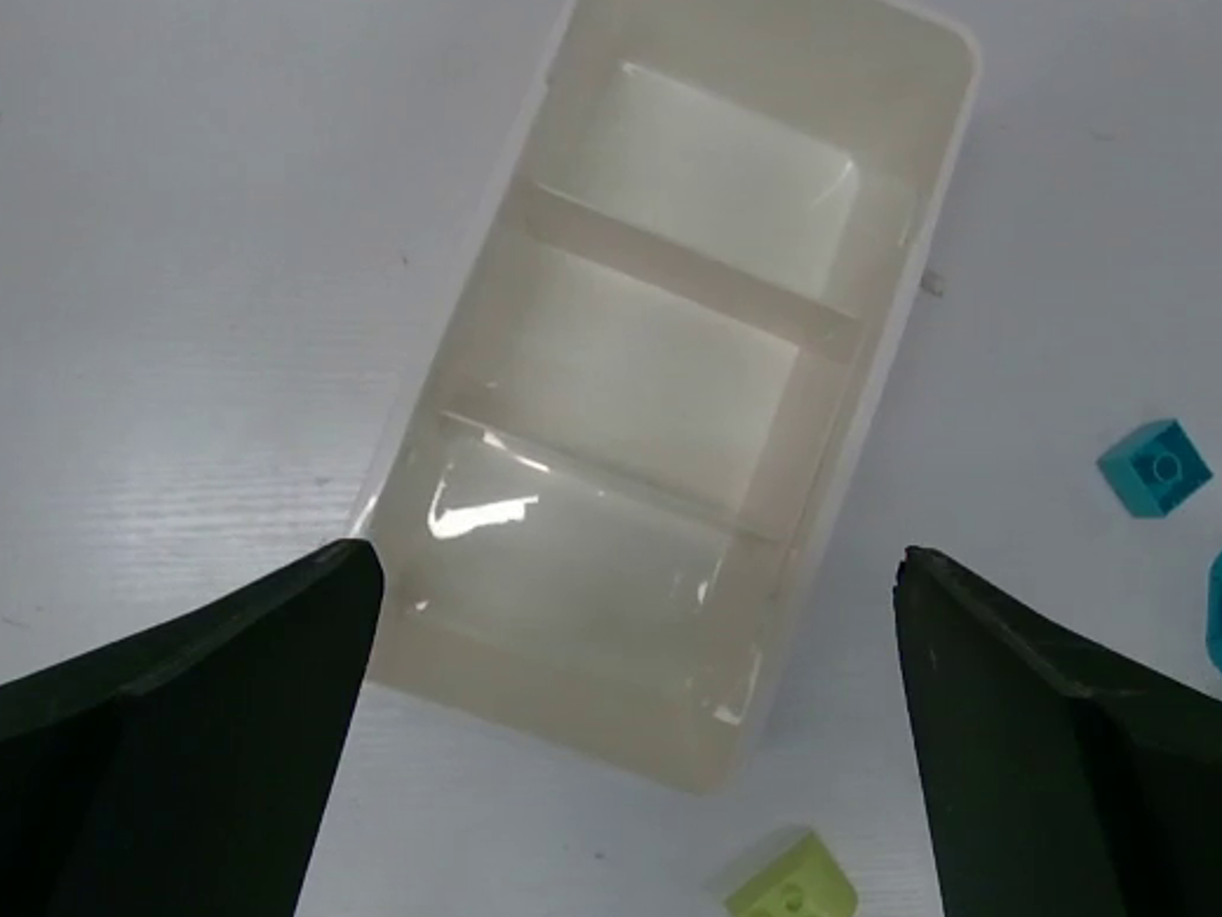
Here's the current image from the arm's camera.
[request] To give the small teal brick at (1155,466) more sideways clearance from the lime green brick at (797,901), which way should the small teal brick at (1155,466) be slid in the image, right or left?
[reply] Right.
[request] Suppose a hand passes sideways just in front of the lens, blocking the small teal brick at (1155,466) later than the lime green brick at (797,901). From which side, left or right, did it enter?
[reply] Left.
